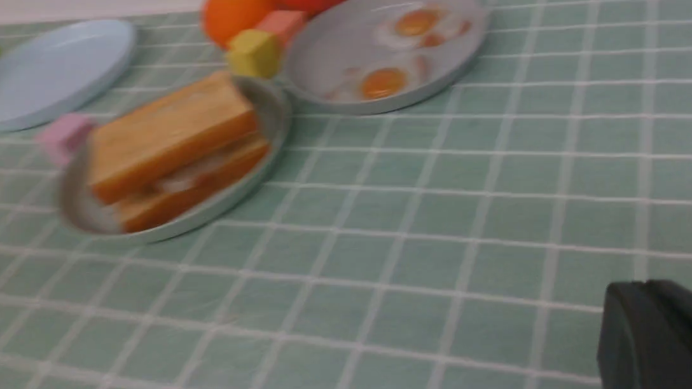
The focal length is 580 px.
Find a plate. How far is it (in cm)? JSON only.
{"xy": [334, 46], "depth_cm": 55.4}
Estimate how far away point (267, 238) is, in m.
0.399
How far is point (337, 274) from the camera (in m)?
0.363
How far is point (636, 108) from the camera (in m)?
0.416
